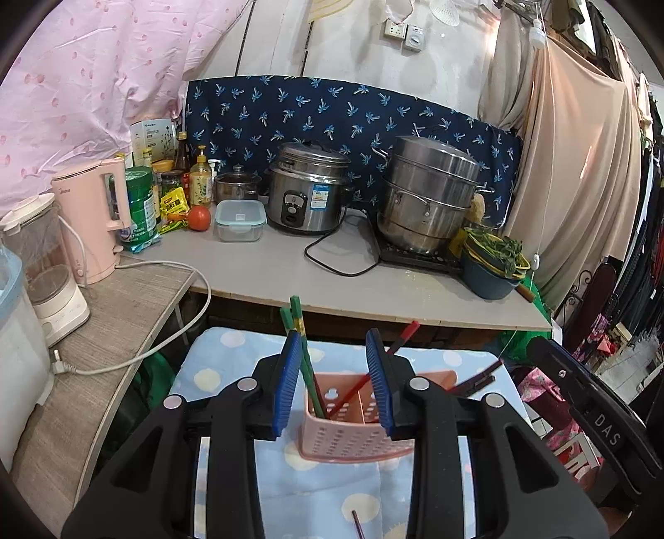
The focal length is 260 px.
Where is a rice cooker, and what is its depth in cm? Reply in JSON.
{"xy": [307, 194], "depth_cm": 70.1}
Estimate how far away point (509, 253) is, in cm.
57.6
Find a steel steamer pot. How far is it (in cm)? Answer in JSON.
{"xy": [427, 194], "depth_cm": 62.4}
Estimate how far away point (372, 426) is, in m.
0.215
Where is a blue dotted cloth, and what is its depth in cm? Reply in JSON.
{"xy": [245, 356], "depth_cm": 42.3}
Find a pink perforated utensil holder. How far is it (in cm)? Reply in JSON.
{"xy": [352, 440], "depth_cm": 23.9}
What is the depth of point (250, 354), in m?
0.428
